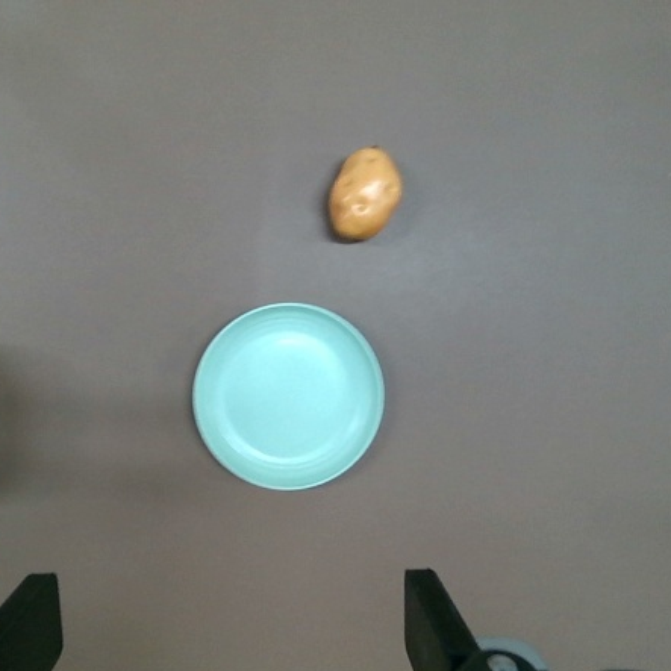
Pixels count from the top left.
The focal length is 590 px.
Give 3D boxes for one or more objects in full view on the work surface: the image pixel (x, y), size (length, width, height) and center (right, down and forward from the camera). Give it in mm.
turquoise plate: [287, 396], [196, 193, 21], [-50, 66, 624] mm

